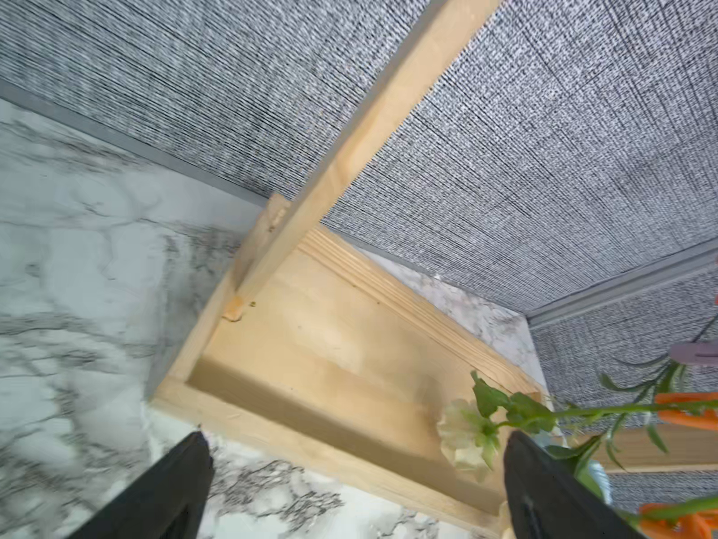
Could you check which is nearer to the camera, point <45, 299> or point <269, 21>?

point <45, 299>

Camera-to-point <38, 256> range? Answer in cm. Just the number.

23.7

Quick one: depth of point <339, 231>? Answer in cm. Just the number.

50.7

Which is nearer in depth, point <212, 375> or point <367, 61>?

point <212, 375>

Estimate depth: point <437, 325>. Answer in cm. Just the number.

46.8

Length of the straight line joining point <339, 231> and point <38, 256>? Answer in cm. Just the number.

35.7

